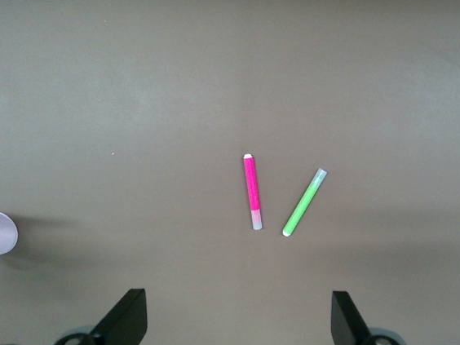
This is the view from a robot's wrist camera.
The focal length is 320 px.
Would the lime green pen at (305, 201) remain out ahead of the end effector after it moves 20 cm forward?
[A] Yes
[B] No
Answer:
A
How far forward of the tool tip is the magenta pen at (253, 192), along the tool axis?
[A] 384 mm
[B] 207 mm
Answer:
A
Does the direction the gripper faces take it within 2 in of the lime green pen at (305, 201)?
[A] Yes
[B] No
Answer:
B
